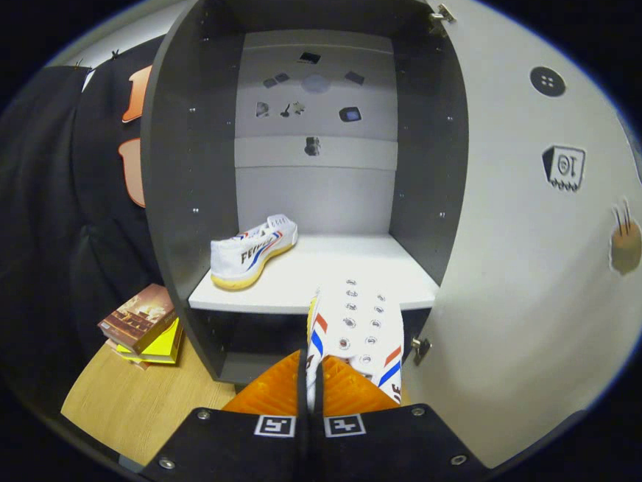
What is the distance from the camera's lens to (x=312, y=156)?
458mm

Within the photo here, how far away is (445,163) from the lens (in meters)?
0.285

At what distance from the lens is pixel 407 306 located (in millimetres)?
286

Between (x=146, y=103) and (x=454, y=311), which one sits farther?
(x=454, y=311)

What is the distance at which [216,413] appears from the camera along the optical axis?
6.1 centimetres

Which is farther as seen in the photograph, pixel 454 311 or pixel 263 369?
pixel 263 369

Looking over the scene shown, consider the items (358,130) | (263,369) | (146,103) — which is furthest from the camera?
(358,130)

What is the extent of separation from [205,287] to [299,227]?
0.901ft

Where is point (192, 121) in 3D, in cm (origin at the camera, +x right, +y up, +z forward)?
(-16.2, 18.0, 24.2)

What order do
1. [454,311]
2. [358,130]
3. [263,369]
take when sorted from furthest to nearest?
[358,130]
[263,369]
[454,311]

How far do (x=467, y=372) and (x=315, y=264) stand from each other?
281mm

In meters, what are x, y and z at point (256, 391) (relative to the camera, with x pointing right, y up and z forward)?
(-0.029, -0.080, 0.088)

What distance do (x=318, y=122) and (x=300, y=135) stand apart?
48 mm

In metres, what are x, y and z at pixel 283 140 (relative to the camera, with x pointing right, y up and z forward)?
(-0.073, 0.231, 0.439)

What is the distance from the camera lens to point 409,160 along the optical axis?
0.408m

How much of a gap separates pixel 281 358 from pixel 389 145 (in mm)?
519

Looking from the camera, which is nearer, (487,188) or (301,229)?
(487,188)

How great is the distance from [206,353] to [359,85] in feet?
2.062

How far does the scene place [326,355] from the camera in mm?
130

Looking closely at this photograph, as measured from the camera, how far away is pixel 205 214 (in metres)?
0.319

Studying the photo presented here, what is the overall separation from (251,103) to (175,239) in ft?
1.184

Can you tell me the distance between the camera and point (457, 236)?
0.252 meters

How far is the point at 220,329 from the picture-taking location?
13.98 inches
